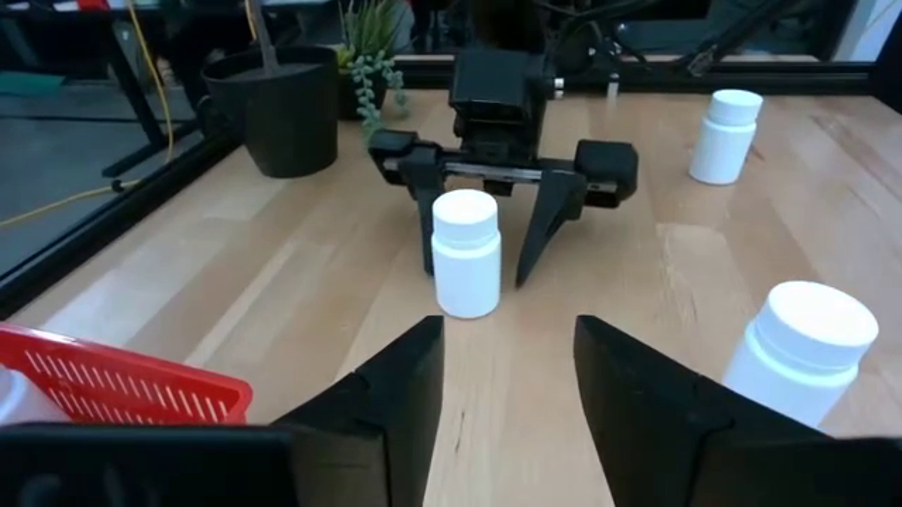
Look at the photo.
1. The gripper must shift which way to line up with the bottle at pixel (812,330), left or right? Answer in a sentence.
Measured against the claw, the bottle at pixel (812,330) lies right.
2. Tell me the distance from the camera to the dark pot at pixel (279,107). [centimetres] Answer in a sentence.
From the viewpoint of this photo, the dark pot at pixel (279,107) is 38.3 centimetres away.
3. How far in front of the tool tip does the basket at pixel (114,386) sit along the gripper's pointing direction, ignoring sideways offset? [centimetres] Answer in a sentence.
The remaining forward travel before the fingers are even with the basket is 6.9 centimetres.
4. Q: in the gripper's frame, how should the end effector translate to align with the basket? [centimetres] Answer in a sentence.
Relative to where the gripper currently aims, the basket lies 15.9 centimetres to the left and 6.4 centimetres down.
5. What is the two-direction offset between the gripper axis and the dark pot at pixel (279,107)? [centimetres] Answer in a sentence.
To face the dark pot at pixel (279,107) head-on, the hand should translate 15.9 centimetres to the left and 4.4 centimetres up.
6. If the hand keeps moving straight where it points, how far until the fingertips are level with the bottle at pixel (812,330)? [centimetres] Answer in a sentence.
Projected onto the approach axis, the distance from the fingertips to the bottle at pixel (812,330) comes to 5.0 centimetres.
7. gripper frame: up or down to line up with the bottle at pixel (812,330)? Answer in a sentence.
To aim directly at the bottle at pixel (812,330), the end effector must shift, in its own frame, down.
